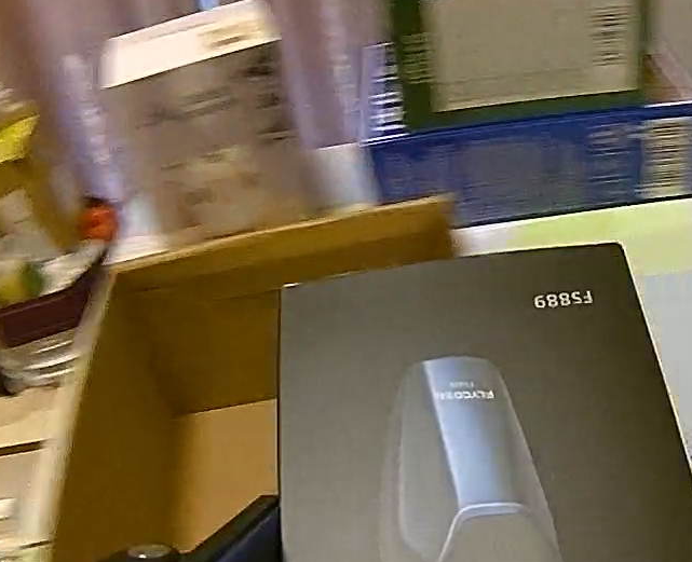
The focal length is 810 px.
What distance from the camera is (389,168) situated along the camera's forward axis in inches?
24.97

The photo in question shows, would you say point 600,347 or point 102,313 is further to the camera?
point 102,313

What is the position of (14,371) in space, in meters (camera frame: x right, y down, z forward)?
(-0.537, 0.136, 1.211)

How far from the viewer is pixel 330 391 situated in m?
0.155

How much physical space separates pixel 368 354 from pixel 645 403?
54 mm

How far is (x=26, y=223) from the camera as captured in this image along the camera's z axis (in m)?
1.137

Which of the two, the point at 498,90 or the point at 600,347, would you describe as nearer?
the point at 600,347

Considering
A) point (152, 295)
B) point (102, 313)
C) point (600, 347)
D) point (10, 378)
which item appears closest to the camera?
point (600, 347)

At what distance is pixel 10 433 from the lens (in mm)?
973

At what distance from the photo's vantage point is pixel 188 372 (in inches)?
20.72

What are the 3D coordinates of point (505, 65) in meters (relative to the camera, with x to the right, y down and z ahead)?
(0.116, -0.163, 0.581)

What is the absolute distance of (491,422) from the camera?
143 mm

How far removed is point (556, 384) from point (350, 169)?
63.4cm

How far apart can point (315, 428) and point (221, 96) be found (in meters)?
0.499

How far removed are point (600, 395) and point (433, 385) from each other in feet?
0.104

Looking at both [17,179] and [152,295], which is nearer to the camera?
[152,295]

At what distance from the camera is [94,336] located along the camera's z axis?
0.428 meters

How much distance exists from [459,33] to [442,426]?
0.476 metres

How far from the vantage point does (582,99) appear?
596mm

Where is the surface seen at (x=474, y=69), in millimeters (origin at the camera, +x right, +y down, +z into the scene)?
(92, -159, 584)

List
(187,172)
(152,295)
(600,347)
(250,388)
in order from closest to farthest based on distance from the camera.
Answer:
(600,347) < (152,295) < (250,388) < (187,172)

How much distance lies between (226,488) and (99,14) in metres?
1.356

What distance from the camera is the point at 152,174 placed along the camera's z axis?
0.636 m
